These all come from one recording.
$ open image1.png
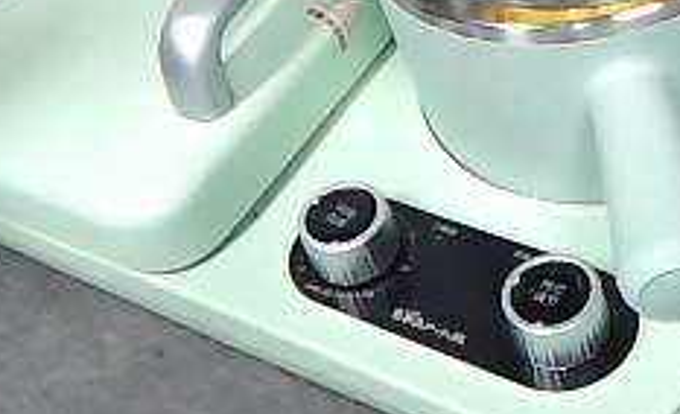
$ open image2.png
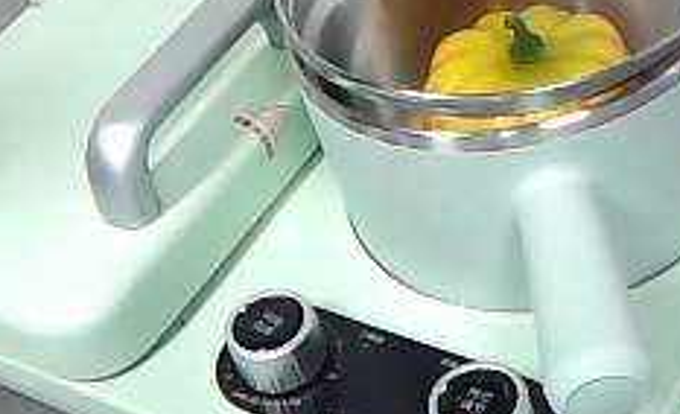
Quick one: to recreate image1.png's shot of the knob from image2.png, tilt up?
no
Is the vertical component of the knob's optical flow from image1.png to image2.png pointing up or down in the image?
down
